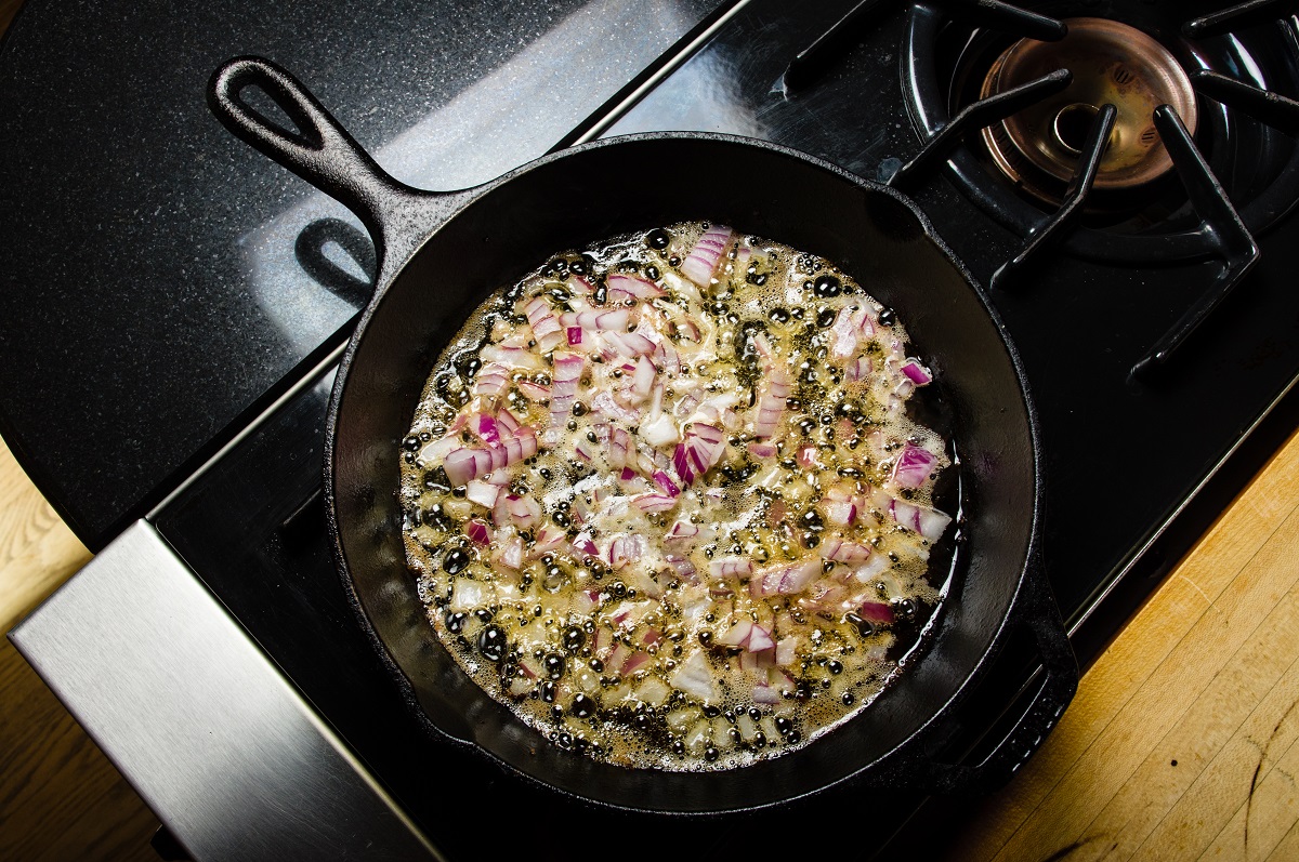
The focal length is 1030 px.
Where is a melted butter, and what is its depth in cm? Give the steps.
Location: (721, 504)
Edges: (573, 745), (795, 251)
Apparent size = sqrt((795 - 573)^2 + (745 - 251)^2) = 542 px
True size ≈ 25.4 cm
Depth = focal length * true size / apparent size = 1030 * 25.4 / 542 = 48.3 cm
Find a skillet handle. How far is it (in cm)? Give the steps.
Location: (327, 157)
Edges: (219, 69), (423, 238)
Apparent size = sqrt((423 - 219)^2 + (238 - 69)^2) = 265 px
True size ≈ 11.3 cm
Depth = focal length * true size / apparent size = 1030 * 11.3 / 265 = 43.9 cm
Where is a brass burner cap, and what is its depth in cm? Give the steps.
Location: (1074, 107)
Edges: (986, 141), (1186, 76)
Apparent size = sqrt((1186 - 986)^2 + (141 - 76)^2) = 210 px
True size ≈ 10.6 cm
Depth = focal length * true size / apparent size = 1030 * 10.6 / 210 = 52.0 cm
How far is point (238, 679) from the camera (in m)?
0.459
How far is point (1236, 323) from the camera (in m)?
0.479
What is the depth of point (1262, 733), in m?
0.487
